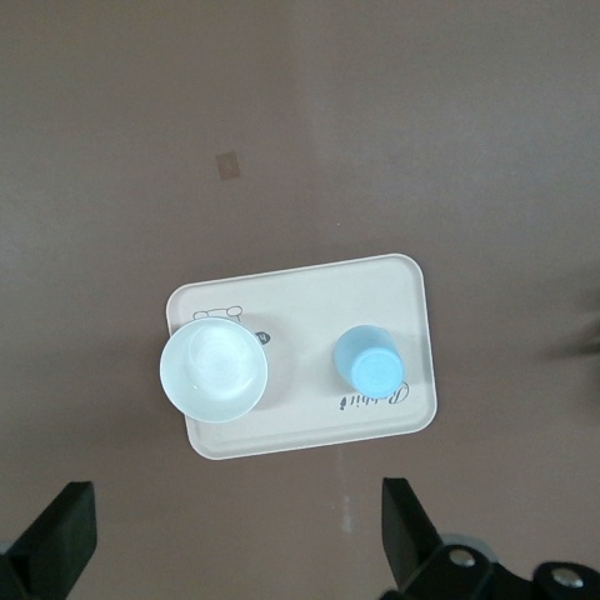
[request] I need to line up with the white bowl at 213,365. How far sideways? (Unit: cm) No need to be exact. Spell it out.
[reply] left by six centimetres
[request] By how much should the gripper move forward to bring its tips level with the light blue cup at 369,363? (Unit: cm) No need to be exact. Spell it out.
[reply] thirty-four centimetres
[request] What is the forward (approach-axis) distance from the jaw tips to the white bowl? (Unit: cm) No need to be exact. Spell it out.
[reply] forty-one centimetres
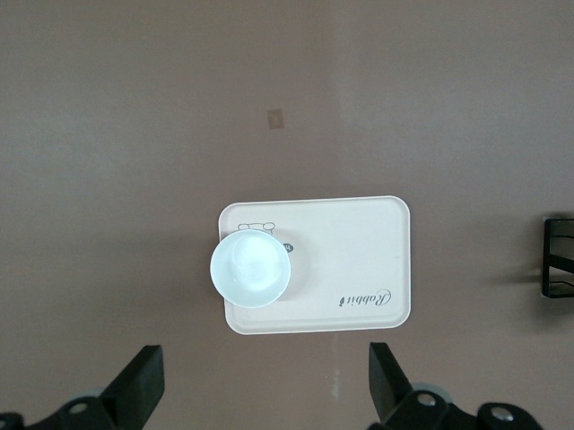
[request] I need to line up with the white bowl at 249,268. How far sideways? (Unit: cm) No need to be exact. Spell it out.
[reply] left by five centimetres
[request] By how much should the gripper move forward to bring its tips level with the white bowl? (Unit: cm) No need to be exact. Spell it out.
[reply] thirty-nine centimetres
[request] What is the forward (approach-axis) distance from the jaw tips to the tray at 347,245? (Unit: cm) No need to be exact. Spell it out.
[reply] forty centimetres
